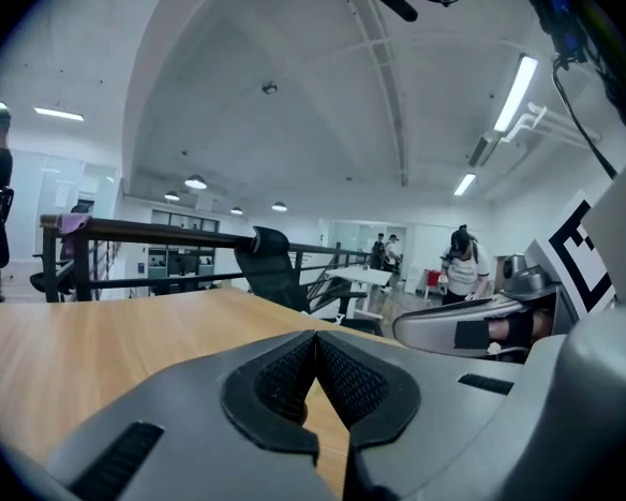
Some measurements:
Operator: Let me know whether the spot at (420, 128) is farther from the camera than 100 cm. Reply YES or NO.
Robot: YES
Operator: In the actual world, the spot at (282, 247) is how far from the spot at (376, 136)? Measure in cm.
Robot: roughly 334.1 cm
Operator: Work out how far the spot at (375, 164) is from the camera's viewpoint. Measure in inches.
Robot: roughly 150.6 in
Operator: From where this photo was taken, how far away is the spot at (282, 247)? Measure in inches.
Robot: roughly 40.7 in
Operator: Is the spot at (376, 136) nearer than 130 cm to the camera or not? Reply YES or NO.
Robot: NO
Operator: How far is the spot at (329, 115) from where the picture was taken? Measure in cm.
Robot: roughly 244.7 cm
